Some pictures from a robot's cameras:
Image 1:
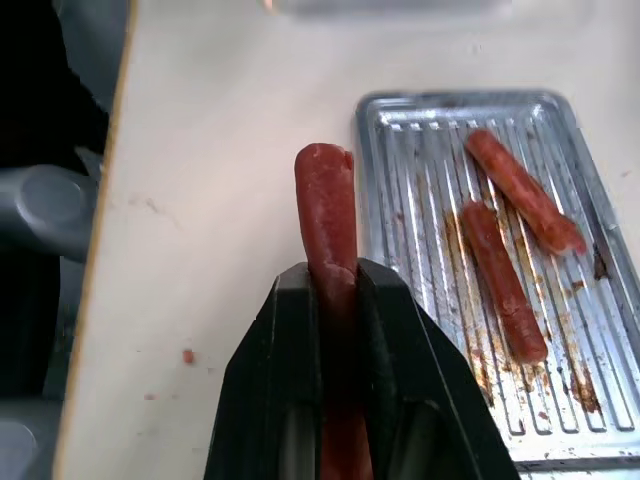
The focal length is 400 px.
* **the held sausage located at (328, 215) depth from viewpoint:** 9.3 cm
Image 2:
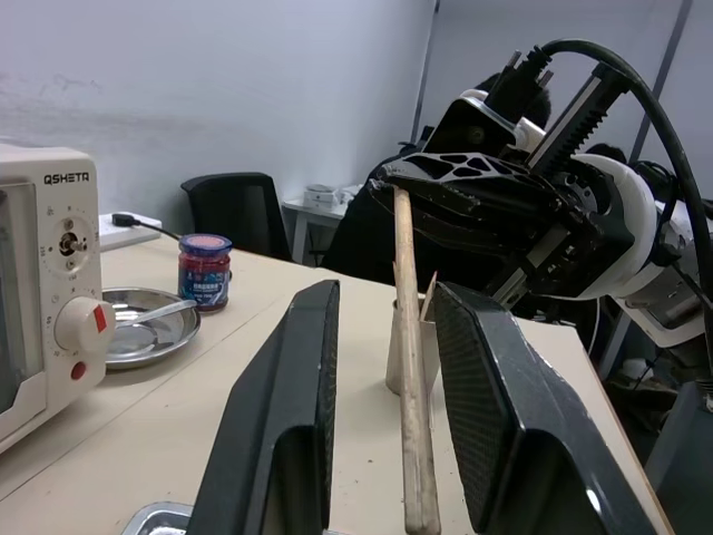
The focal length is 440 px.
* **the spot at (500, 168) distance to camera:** 17.7 cm
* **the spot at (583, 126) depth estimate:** 17.8 cm
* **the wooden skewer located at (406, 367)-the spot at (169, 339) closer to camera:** the wooden skewer located at (406, 367)
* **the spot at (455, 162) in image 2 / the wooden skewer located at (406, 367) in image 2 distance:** 10.9 cm
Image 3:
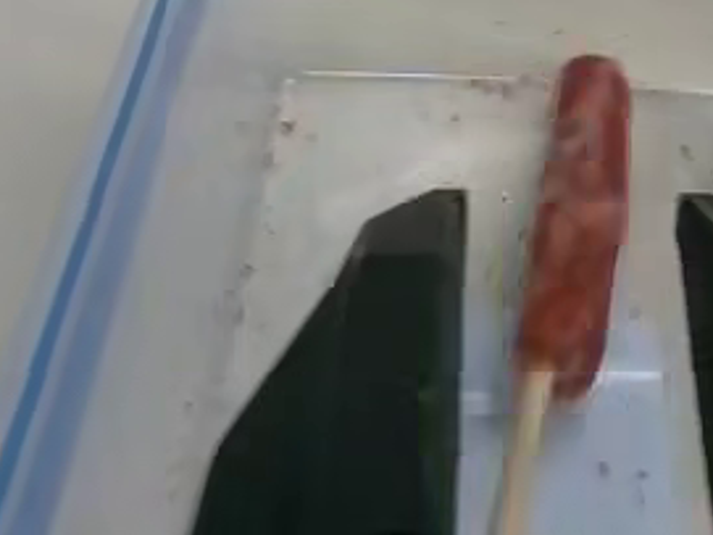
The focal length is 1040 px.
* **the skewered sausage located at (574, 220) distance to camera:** 18.9 cm
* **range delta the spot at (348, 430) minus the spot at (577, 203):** -12.6 cm
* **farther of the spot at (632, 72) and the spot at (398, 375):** the spot at (632, 72)
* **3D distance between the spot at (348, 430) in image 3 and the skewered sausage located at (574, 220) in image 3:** 13.1 cm
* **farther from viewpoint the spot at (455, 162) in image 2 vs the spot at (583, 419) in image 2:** the spot at (455, 162) in image 2
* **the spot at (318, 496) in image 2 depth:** 6.4 cm
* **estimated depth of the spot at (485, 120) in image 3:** 23.2 cm
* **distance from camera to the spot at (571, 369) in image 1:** 19.9 cm
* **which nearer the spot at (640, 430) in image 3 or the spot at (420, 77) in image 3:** the spot at (640, 430) in image 3
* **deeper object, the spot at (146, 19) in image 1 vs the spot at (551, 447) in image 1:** the spot at (146, 19) in image 1
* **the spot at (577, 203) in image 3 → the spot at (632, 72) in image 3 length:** 6.9 cm
